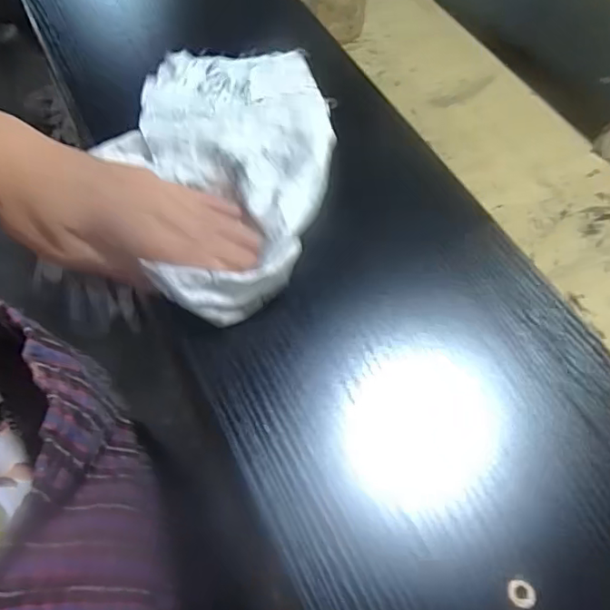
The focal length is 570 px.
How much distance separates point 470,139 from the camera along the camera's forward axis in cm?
76.8

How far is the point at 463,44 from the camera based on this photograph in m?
0.892

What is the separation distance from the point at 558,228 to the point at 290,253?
49.2 cm

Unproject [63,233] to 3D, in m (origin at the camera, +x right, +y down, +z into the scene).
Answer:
(-0.129, -0.038, 0.304)

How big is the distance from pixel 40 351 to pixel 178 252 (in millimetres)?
93

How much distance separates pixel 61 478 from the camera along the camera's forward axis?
244 millimetres

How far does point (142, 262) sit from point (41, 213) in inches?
2.29

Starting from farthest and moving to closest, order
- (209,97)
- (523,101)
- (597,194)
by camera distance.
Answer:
(523,101) > (597,194) > (209,97)

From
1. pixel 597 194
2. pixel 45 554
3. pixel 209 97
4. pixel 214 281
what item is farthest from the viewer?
pixel 597 194

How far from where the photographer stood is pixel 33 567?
9.00 inches

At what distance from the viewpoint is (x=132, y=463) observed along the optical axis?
331mm

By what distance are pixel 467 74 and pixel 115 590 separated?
0.813 meters

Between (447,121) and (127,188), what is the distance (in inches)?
22.74

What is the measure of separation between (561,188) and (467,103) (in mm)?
185

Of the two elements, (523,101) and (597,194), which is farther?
(523,101)

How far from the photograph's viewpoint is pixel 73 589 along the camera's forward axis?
0.799 ft

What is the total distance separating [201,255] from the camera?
0.320 meters

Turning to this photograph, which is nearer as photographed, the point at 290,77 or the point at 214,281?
the point at 214,281

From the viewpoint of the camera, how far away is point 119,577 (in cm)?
27.2

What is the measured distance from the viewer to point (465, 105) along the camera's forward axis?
79.8 centimetres

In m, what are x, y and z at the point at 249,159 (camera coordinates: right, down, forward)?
(-0.035, -0.092, 0.359)

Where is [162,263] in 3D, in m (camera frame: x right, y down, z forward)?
(-0.077, -0.022, 0.306)

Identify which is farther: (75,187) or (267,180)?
(267,180)
